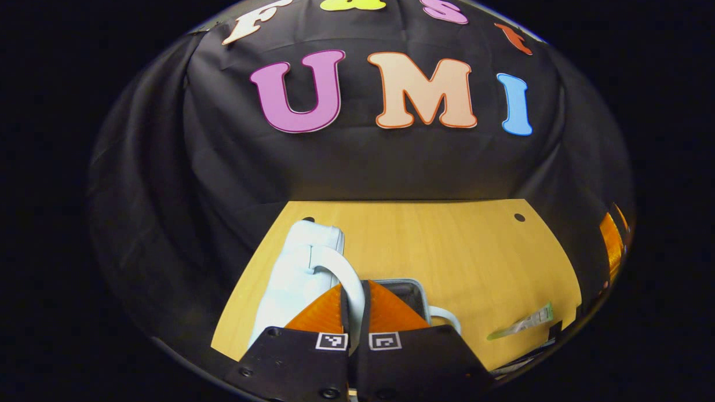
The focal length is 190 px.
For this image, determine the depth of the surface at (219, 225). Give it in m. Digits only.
0.737
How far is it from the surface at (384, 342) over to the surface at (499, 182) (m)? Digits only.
0.785
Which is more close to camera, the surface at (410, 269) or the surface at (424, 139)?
surface at (410, 269)
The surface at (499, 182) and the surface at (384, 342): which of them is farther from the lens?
surface at (499, 182)
